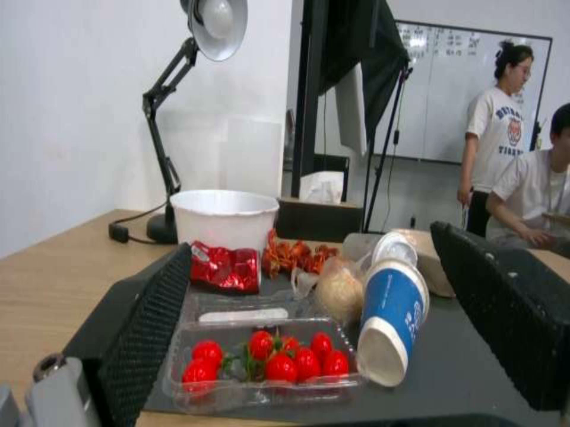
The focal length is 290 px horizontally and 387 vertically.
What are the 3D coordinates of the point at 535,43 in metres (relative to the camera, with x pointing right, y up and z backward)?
(2.235, 1.180, -2.585)

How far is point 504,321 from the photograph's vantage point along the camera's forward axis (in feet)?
0.257

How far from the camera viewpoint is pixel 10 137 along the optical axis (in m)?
0.816

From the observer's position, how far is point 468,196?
6.443ft

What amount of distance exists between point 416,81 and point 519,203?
119.9 cm

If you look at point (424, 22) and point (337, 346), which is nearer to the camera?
point (337, 346)

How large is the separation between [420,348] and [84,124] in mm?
933

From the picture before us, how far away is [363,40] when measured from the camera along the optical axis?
0.846 m

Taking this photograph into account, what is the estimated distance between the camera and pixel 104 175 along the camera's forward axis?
0.844 meters

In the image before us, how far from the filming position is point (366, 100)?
1337mm

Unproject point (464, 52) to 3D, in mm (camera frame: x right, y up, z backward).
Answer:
(1578, 1105, -2548)

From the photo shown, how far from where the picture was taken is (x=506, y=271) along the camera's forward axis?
0.080 m

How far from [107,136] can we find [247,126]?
0.416m

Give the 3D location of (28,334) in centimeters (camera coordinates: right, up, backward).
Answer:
(-30.6, -10.3, -34.0)

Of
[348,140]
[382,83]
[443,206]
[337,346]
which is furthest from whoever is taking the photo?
[443,206]

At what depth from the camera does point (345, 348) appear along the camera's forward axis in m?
0.326

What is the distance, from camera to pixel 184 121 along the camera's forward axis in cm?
82.5

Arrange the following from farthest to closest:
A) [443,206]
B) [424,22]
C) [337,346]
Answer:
1. [443,206]
2. [424,22]
3. [337,346]

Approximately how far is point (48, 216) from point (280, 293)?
2.672 ft

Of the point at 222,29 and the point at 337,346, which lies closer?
the point at 337,346

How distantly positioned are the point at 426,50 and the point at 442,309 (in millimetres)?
2592

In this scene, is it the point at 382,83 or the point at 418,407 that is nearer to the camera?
the point at 418,407

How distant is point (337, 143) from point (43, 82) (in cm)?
233.3
